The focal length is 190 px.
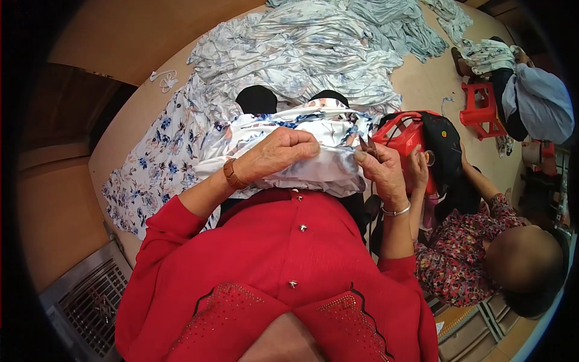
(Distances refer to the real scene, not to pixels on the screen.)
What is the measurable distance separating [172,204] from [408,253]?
430 mm

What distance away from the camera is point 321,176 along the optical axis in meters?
0.30

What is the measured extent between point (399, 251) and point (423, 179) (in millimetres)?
291

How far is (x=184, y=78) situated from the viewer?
0.70 meters

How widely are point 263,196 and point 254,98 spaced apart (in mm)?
239

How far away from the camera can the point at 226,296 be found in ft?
0.41

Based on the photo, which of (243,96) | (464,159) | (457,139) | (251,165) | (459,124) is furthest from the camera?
(459,124)

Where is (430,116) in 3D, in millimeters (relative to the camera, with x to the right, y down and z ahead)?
(416, -224, 451)

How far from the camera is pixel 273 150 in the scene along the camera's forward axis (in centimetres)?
22.5

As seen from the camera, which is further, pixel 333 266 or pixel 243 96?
pixel 243 96

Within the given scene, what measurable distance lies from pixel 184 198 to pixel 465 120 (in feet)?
4.65

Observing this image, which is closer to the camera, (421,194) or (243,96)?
(243,96)

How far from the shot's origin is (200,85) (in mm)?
677

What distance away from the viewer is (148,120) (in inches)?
28.71

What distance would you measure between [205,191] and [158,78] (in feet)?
3.36

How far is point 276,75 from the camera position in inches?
23.61

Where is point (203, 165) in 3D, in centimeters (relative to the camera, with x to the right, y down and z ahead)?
(-18.4, -4.1, 31.9)

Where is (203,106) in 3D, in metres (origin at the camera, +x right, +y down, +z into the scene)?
(-0.441, -0.365, 0.705)

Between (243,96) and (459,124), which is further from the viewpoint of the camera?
(459,124)

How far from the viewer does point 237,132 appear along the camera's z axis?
1.081ft

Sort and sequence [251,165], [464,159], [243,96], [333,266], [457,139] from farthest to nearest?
[464,159] > [457,139] > [243,96] > [251,165] > [333,266]

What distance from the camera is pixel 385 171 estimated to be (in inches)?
9.72

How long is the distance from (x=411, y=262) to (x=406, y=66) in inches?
38.76
